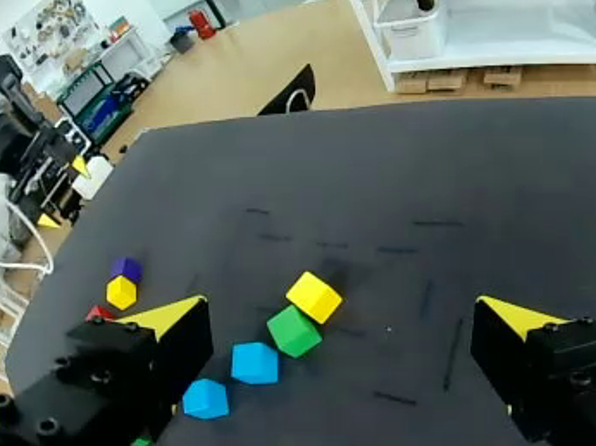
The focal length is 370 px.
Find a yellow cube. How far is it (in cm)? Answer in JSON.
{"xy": [310, 291], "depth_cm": 29.3}
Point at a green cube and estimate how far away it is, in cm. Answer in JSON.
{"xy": [295, 333], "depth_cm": 27.0}
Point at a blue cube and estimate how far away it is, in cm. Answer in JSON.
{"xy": [252, 359], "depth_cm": 26.6}
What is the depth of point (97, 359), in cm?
6.0
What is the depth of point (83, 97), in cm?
357.0
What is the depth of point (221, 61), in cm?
340.3
